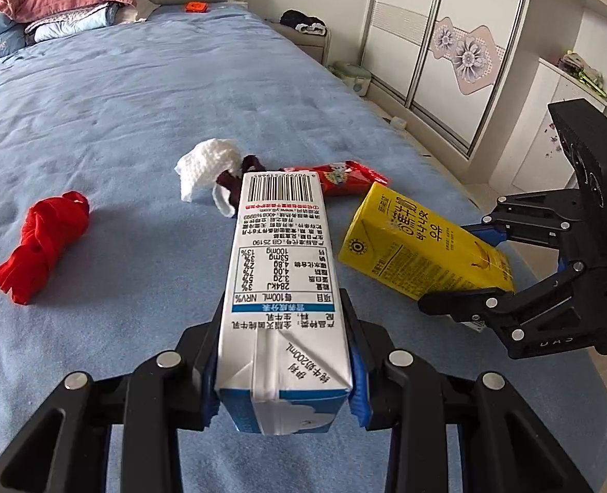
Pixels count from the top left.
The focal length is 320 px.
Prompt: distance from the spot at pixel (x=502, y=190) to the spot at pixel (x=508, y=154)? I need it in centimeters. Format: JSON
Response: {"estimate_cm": 18.8}

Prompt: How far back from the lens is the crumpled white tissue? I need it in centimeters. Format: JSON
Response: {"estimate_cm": 23.6}

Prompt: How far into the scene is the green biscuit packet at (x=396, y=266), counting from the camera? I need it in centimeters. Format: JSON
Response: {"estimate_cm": null}

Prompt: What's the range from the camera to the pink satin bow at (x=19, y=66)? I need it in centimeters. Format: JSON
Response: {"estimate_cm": null}

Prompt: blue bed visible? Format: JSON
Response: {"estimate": true}

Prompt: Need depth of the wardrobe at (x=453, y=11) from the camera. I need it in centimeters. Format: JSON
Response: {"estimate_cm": 114.8}

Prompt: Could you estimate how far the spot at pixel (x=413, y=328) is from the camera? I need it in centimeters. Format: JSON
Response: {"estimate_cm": 20.1}

